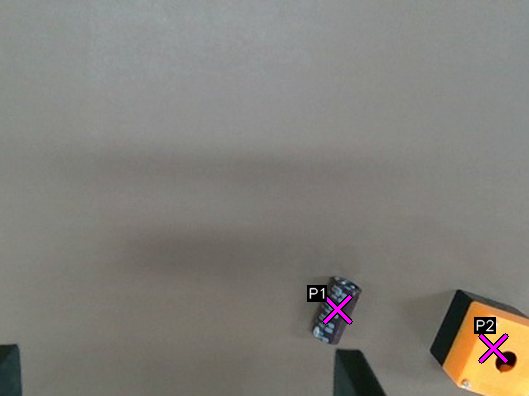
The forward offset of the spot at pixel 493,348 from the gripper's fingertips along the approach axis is 31.4 centimetres.
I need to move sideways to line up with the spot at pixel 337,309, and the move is 13.2 centimetres right.
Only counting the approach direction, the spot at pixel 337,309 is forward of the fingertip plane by 34.7 centimetres.
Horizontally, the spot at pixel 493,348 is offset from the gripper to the right.
